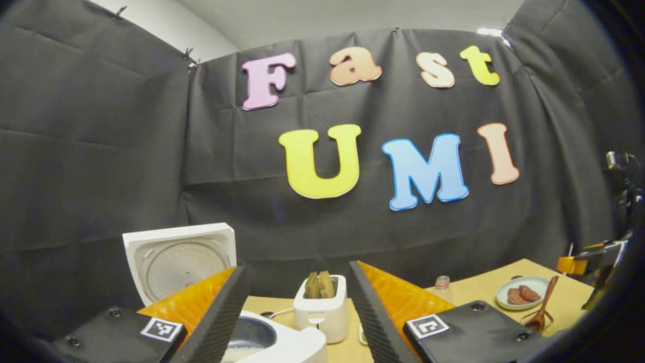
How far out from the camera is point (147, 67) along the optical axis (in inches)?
33.61

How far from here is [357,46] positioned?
42.97 inches

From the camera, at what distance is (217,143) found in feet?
3.693

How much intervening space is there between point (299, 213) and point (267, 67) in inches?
36.55

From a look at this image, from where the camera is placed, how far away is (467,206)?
3.038 feet

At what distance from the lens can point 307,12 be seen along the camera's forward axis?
85.23 inches

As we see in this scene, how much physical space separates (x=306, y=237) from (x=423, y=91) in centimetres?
96.2

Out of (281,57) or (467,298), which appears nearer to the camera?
(467,298)

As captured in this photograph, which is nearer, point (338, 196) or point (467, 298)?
point (467, 298)

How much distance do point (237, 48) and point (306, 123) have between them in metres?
2.926

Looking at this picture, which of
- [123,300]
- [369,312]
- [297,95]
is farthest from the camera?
[297,95]

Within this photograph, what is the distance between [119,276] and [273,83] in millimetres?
1310

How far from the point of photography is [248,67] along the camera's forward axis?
1.176 meters

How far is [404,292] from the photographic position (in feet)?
0.355

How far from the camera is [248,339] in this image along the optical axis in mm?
473

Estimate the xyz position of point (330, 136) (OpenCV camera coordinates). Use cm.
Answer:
(4.0, -22.8, 103.8)

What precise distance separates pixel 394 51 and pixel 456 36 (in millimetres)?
496

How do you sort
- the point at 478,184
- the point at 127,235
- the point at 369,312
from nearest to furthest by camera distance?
the point at 369,312 < the point at 127,235 < the point at 478,184

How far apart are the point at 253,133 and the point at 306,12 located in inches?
91.92

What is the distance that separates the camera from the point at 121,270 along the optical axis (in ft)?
2.043

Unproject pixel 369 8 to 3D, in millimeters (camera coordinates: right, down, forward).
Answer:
(648, -2277, 2010)

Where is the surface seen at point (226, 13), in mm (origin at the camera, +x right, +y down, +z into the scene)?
(-1159, -2432, 2072)
